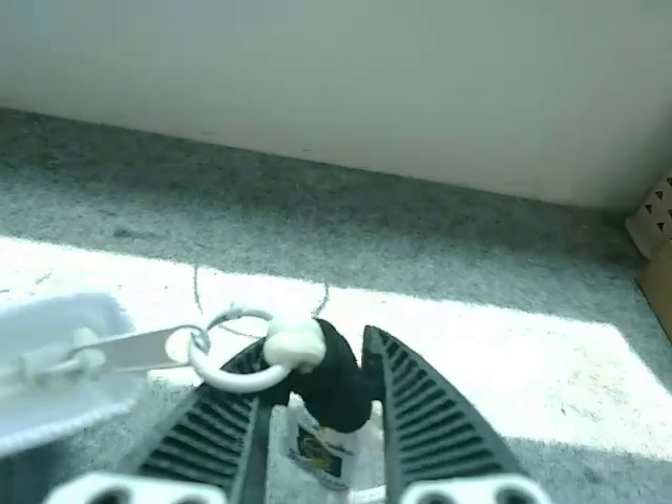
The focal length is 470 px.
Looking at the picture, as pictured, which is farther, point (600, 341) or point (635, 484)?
point (600, 341)

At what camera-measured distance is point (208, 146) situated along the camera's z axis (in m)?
0.430

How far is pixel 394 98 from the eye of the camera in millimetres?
409

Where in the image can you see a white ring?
[236,358]

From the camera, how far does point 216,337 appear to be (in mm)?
295

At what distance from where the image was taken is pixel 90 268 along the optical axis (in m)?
0.315

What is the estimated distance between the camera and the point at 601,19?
0.359 m

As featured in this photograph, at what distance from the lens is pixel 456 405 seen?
9.3 centimetres

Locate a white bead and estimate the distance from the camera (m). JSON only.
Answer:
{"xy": [295, 343], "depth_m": 0.109}

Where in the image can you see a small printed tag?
(316, 446)

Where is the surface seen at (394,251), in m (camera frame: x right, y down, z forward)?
(0.036, -0.001, 0.377)

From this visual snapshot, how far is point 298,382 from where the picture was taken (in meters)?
0.113

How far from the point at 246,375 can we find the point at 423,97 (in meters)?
0.356

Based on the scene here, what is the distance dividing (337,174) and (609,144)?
254mm

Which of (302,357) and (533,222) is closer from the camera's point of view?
(302,357)

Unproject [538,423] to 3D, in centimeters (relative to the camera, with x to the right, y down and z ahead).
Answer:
(11.7, 10.6, 29.4)

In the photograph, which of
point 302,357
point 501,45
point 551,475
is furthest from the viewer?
point 501,45

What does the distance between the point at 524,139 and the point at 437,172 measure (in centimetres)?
8.4

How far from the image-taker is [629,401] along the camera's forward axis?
0.318m

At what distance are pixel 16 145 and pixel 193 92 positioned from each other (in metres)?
0.149
